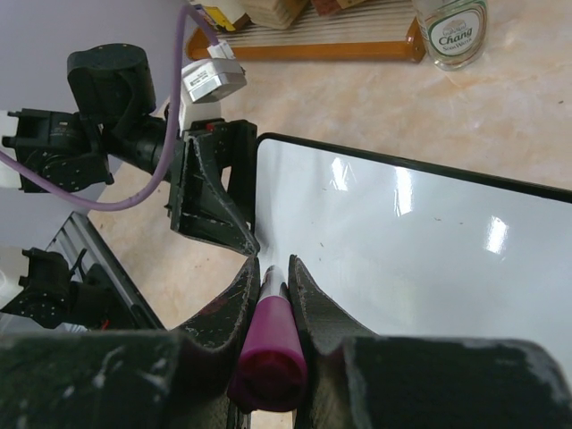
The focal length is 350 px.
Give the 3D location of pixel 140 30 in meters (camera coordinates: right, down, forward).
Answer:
(-0.293, -0.377, 0.699)

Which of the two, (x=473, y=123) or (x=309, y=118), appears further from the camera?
(x=309, y=118)

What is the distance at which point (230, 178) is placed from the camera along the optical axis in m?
0.355

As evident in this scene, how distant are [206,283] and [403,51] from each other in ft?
1.278

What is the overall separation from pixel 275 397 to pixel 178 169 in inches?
10.52

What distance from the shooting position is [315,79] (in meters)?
0.522

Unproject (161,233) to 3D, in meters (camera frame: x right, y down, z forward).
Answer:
(-0.205, 0.027, 0.574)

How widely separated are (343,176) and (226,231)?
119 millimetres

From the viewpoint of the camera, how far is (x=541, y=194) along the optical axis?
0.590ft

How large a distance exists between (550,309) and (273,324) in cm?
18.4

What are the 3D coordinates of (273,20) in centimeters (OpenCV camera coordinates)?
(-2.0, -32.5, 57.2)

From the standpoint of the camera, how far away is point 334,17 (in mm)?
542

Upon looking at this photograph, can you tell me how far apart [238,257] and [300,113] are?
22.6 cm

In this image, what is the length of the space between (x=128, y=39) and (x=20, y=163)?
487 millimetres

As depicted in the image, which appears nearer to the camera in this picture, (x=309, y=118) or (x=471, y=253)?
(x=471, y=253)

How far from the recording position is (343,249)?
26.8 cm

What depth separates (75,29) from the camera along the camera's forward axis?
2.068 ft

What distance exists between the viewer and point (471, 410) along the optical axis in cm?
3.2

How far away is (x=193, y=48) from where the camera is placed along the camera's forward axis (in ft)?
2.338

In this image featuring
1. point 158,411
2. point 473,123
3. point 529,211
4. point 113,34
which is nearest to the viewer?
point 158,411

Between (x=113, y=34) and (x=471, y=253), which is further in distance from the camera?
(x=113, y=34)

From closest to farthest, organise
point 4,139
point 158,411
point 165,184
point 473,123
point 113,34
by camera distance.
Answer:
point 158,411
point 4,139
point 473,123
point 165,184
point 113,34

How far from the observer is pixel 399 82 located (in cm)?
43.8
